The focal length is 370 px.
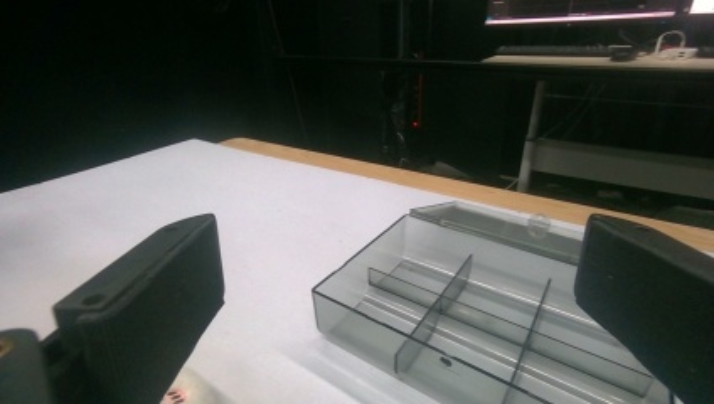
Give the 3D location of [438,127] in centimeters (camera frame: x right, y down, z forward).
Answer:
(49.0, -45.0, 215.8)

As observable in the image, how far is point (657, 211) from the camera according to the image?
165.3 cm

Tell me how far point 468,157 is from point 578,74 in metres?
1.141

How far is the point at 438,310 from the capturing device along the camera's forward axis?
24.6cm

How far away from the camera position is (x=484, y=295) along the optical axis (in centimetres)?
27.9

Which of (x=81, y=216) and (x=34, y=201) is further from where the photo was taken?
(x=34, y=201)

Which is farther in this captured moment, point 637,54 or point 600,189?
point 600,189

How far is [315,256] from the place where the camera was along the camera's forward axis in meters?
0.337

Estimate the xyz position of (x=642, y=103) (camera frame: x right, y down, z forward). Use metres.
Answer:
(1.313, -0.457, 1.659)

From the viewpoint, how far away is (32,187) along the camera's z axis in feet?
1.654

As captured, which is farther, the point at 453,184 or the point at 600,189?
the point at 600,189

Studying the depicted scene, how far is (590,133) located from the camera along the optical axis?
183.5 cm

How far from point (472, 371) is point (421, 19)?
200.2cm

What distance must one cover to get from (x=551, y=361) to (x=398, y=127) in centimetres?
188.9

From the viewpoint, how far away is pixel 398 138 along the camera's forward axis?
2.045m

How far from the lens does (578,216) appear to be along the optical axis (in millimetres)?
420

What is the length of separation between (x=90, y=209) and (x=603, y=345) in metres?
0.525

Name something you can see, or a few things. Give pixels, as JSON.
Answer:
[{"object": "clear box", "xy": [497, 310]}]
